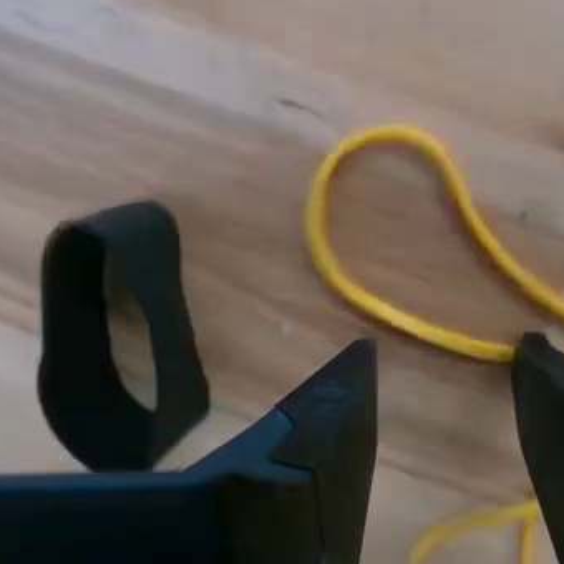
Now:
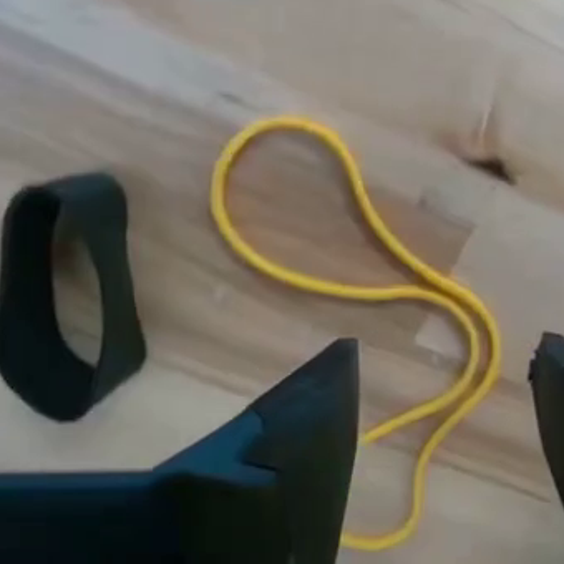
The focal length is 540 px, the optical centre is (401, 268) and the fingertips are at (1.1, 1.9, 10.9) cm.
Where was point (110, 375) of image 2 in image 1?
[172, 422]
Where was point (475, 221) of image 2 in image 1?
out of view
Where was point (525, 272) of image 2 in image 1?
out of view
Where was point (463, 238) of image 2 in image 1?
out of view
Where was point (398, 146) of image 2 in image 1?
[496, 148]
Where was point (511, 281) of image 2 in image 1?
out of view
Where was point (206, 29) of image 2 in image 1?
[261, 25]
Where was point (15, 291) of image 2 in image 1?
[61, 335]
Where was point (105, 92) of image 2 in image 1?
[147, 108]
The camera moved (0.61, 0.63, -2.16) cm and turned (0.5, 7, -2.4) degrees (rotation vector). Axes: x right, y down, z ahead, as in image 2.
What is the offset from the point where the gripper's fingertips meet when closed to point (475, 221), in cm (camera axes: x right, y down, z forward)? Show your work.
Match in image 1: out of view, so can't triangulate
Depth ~ 12.6 cm
Right of the camera = (x - centre x) * depth / focal length = (475 - 401) * 12.6 / 540 = 1.7 cm
Down from the camera = (y - centre y) * depth / focal length = (221 - 268) * 12.6 / 540 = -1.1 cm
Offset = (right, down, depth) - fingertips = (1.7, -1.1, 12.6) - (1.1, 1.9, 10.9) = (0.6, -3.0, 1.7) cm
Between the fingers? no
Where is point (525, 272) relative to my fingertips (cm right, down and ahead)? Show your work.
Match in image 1: out of view, so can't triangulate
Depth ~ 13.0 cm
Right of the camera = (x - centre x) * depth / focal length = (525 - 401) * 13.0 / 540 = 3.0 cm
Down from the camera = (y - centre y) * depth / focal length = (272 - 268) * 13.0 / 540 = 0.1 cm
Offset = (right, down, depth) - fingertips = (3.0, 0.1, 13.0) - (1.1, 1.9, 10.9) = (1.9, -1.8, 2.1) cm
Between the fingers? no
